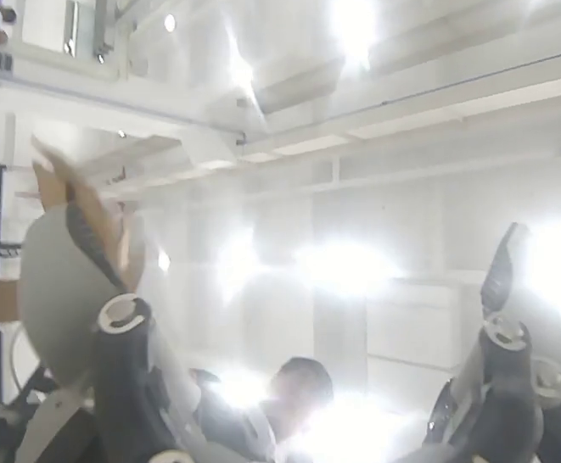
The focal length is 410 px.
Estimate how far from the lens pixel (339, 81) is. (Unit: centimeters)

504 cm

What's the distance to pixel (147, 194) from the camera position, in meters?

7.00 m

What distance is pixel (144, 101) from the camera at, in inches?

220 in

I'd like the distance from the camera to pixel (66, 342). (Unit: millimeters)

89 mm

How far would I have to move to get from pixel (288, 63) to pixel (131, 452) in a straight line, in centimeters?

553 cm

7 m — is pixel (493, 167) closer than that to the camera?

Yes

